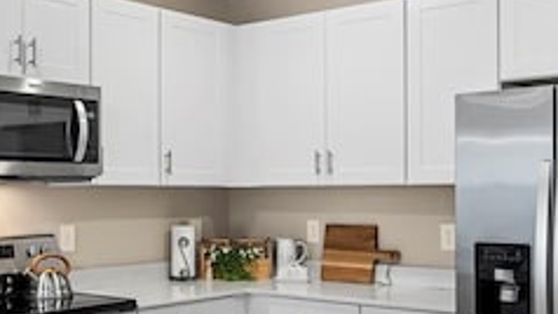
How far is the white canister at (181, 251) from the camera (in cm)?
458.2
